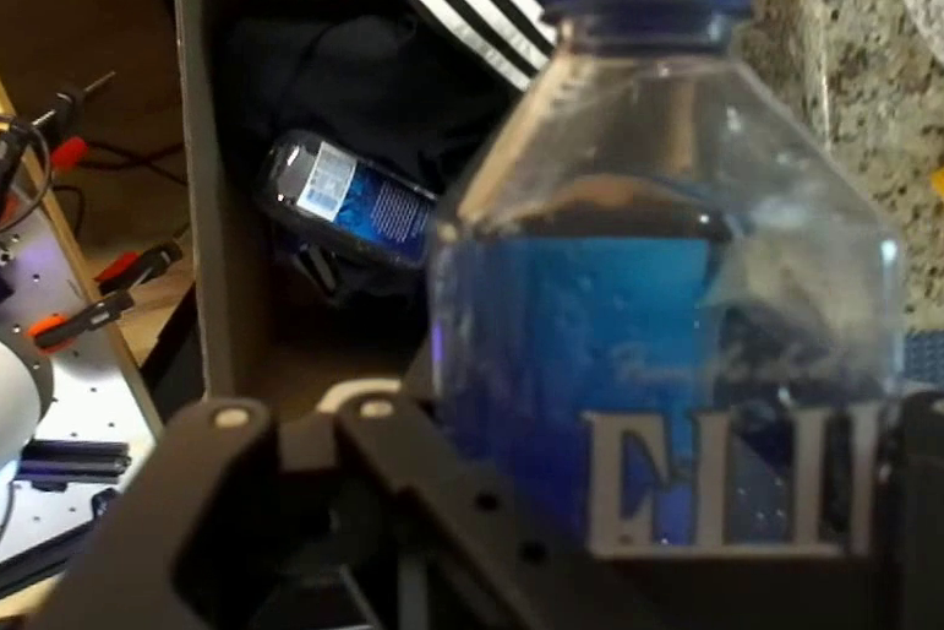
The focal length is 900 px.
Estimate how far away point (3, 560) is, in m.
0.95
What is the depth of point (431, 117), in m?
0.60
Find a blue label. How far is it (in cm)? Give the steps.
Pixel: (356, 196)
Edges: (373, 244), (405, 184)
Apparent size = √((405 - 373)² + (244 - 184)²) = 68 px
True size ≈ 4.9 cm
Distance from the camera = focal length × true size / apparent size = 900 × 4.9 / 68 = 64.9 cm
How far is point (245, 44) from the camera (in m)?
0.60
